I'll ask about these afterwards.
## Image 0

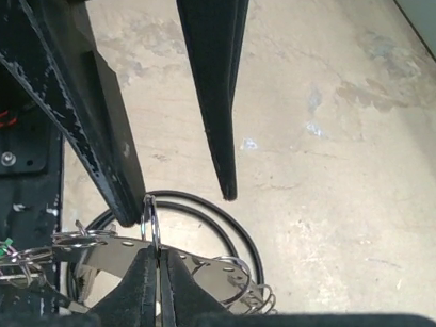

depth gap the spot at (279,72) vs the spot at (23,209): 123 millimeters
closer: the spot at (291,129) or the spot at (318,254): The spot at (318,254)
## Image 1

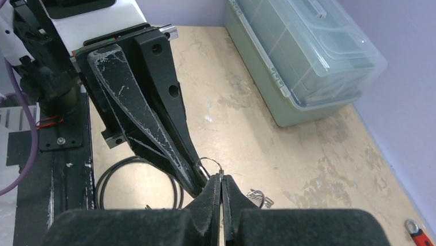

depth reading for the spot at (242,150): 564 millimeters
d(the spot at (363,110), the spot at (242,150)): 434 millimeters
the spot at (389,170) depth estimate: 645 millimeters
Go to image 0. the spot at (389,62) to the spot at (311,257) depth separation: 137 millimeters
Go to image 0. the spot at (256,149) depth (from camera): 456 millimeters
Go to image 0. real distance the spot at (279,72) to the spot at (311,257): 214 millimeters
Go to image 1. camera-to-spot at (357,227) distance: 32 millimeters
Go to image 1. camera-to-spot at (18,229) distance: 383 millimeters
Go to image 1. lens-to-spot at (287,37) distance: 525 millimeters
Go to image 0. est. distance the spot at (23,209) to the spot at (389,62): 419 millimeters
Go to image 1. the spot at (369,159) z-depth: 646 millimeters
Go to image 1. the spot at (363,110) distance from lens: 739 millimeters
